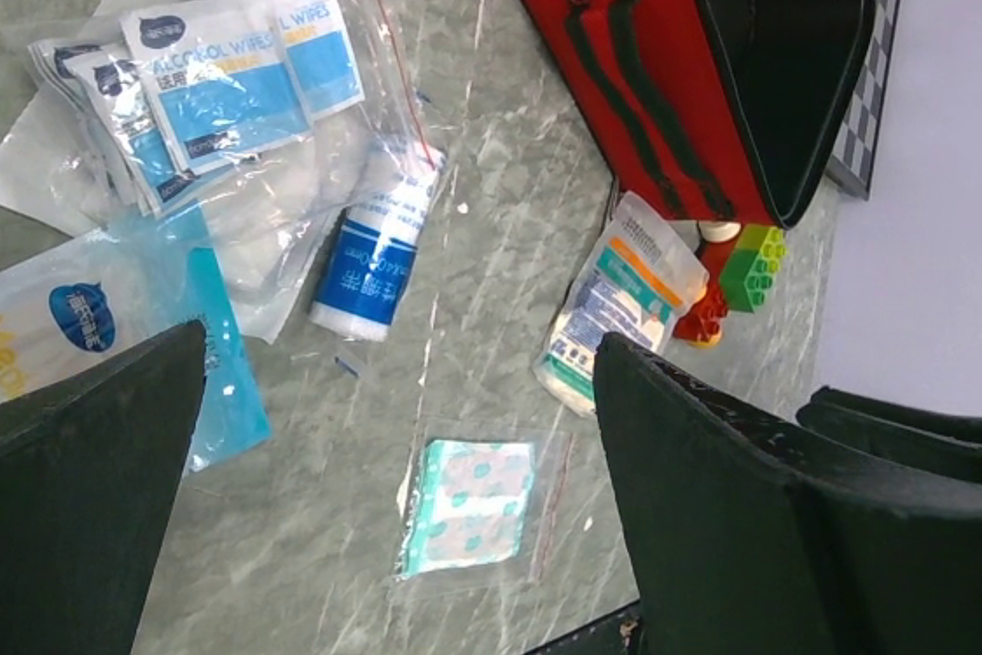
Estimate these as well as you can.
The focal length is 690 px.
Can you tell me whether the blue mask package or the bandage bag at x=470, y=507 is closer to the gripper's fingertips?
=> The blue mask package
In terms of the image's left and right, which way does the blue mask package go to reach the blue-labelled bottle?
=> Right
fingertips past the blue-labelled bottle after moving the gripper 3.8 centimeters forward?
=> No
